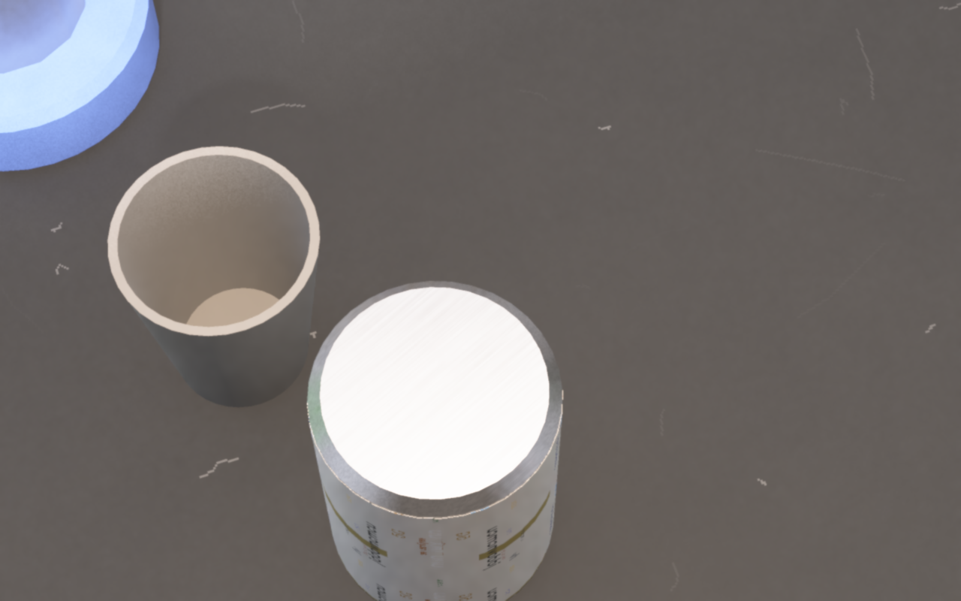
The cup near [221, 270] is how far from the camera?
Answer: The cup near [221, 270] sits about 0.731 m away.
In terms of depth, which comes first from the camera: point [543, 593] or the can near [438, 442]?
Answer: Should be the can near [438, 442].
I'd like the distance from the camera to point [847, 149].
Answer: About 0.770 m.
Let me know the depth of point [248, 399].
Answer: About 0.720 m.
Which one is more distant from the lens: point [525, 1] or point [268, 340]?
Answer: Point [525, 1], it's more distant.
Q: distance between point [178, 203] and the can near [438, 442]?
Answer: Somewhere around 0.142 m.
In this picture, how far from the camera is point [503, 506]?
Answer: Point [503, 506] sits about 0.608 m away.
